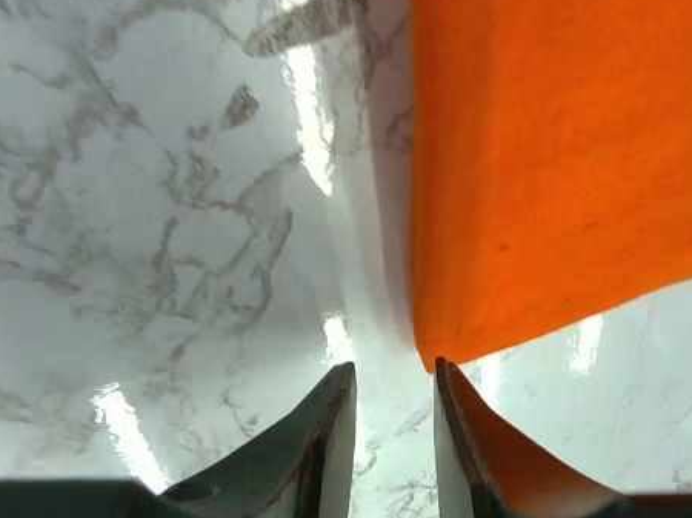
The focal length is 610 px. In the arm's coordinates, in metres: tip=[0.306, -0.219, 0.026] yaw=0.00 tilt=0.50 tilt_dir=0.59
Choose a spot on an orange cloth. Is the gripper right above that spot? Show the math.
Orange cloth: pixel (651, 102)
Going straight down, the gripper lands at: (363, 335)
Gap right in the picture ≈ 0.073 m
Gap up in the picture ≈ 0.057 m
Picture right, in the arm's axes = (cos(yaw), sin(yaw)) = (cos(0.00), sin(0.00)) = (1.000, 0.000)
Picture up, in the arm's axes = (-sin(yaw), cos(yaw)) = (0.000, 1.000)
Move = gap right × picture right + gap up × picture up = 0.073 × (1.000, 0.000) + 0.057 × (0.000, 1.000) = (0.073, 0.057) m
New position = tip + move = (0.306, -0.219) + (0.073, 0.057) = (0.379, -0.162) m
Length of the move = √(0.073² + 0.057²) = 0.093 m
Lined up (within 0.02 m)? 0.093 ≥ 0.02, so no
